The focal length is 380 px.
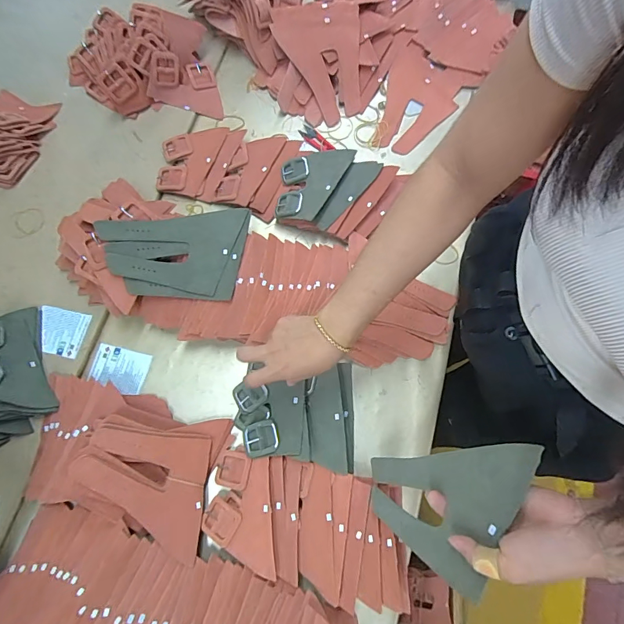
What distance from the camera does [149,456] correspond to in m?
0.514

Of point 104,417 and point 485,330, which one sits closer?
point 485,330

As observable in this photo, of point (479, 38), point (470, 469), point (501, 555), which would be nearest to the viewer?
point (501, 555)

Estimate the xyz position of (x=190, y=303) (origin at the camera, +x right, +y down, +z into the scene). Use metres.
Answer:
(-0.176, -0.013, 0.556)

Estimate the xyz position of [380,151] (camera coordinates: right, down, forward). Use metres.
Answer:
(0.121, -0.282, 0.676)

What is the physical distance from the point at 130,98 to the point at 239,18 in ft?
0.788

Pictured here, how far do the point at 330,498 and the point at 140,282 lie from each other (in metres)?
0.393

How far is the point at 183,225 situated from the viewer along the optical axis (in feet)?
1.854

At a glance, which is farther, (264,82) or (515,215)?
(264,82)

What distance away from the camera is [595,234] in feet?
0.700

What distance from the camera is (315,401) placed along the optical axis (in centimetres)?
54.4

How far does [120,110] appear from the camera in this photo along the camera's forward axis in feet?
2.259

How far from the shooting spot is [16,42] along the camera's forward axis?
2.509 feet

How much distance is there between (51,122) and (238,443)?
0.657m

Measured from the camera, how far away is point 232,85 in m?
0.715

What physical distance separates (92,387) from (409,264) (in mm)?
471

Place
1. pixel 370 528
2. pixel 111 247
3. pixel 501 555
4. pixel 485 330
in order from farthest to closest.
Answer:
pixel 111 247
pixel 370 528
pixel 485 330
pixel 501 555

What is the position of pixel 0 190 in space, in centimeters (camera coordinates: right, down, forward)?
(-53.3, -20.8, 65.8)

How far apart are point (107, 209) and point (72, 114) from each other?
276 mm

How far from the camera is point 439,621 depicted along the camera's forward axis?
0.941 metres

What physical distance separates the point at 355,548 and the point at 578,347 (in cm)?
35.2

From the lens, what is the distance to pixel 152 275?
54.9cm

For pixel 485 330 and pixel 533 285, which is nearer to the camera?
pixel 533 285
